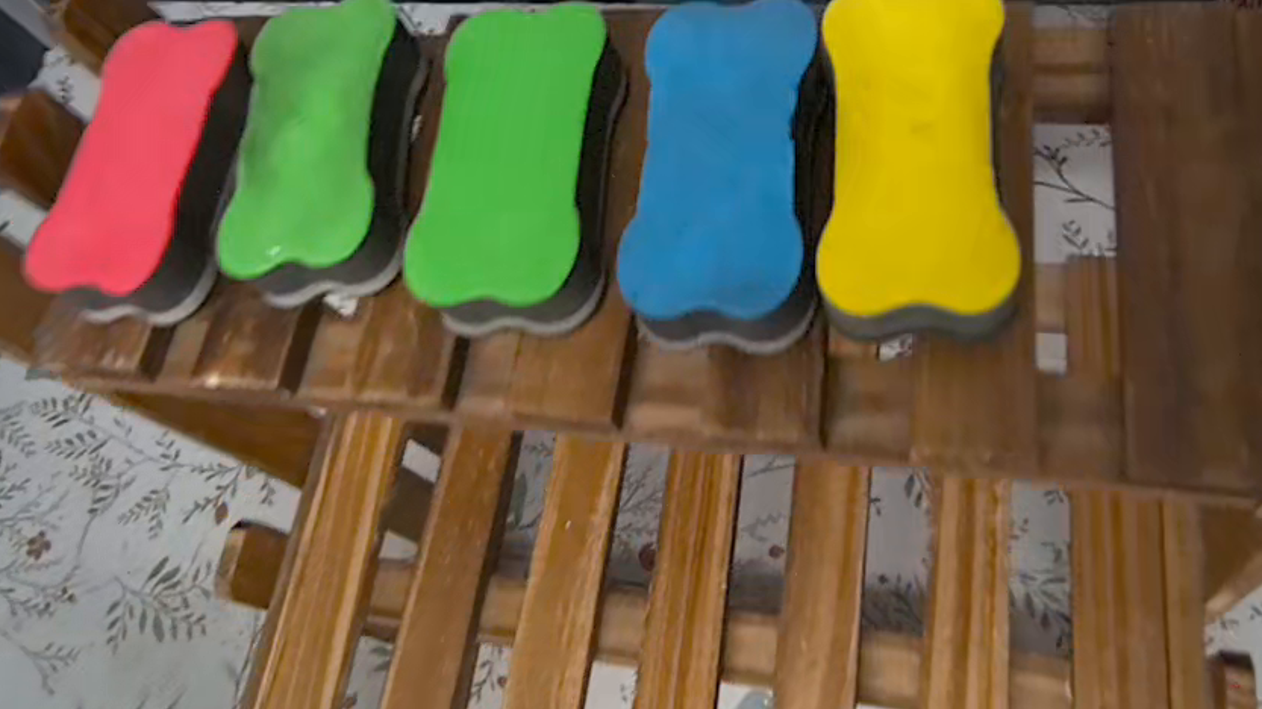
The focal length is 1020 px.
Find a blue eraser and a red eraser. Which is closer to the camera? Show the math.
Blue eraser: at (715, 258), depth ≈ 20.0 cm
Red eraser: at (129, 226), depth ≈ 23.7 cm
Compare the depths: 20.0 < 23.7
Closer to the camera: blue eraser
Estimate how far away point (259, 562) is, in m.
0.338
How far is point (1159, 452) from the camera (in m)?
0.188
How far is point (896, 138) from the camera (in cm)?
20.2
